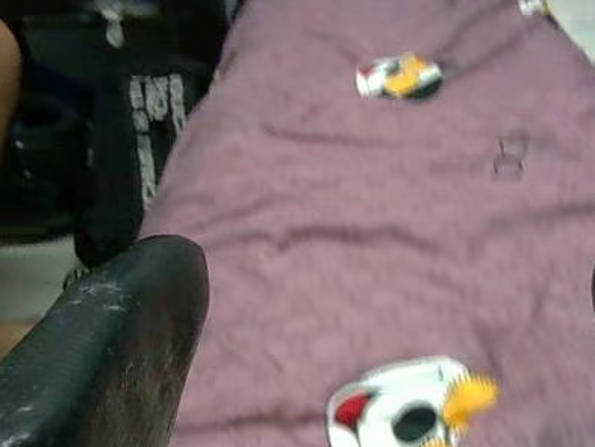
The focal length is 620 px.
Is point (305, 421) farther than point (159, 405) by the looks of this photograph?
Yes

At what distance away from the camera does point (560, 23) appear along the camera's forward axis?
34.92 inches

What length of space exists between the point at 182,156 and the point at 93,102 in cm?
54.7

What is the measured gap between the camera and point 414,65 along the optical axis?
682 mm

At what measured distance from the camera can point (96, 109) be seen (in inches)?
41.46

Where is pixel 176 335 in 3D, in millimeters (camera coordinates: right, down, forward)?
(-17, 16, 90)

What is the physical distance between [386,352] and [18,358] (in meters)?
0.265

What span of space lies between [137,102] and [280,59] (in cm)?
37.5

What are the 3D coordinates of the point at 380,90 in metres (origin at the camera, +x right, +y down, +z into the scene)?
(0.088, -0.140, 0.640)

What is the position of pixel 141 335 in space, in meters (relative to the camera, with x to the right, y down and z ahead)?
(-0.018, 0.013, 0.075)

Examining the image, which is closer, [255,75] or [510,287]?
[510,287]

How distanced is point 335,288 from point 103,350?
30.3cm

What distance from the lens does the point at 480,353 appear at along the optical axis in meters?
0.306

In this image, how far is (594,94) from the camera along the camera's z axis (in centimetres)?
58.9

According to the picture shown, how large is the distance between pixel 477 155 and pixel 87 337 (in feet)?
1.530

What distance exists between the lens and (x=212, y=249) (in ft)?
1.377

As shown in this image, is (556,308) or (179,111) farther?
(179,111)

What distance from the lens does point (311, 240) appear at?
40.9 centimetres

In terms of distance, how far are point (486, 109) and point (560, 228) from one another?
21.0 centimetres

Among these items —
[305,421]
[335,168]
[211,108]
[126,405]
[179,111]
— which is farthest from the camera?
[179,111]

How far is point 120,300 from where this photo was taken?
0.075 m

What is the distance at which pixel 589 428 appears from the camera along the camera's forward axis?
213 mm

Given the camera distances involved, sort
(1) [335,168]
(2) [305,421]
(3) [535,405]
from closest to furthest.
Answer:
(3) [535,405]
(2) [305,421]
(1) [335,168]
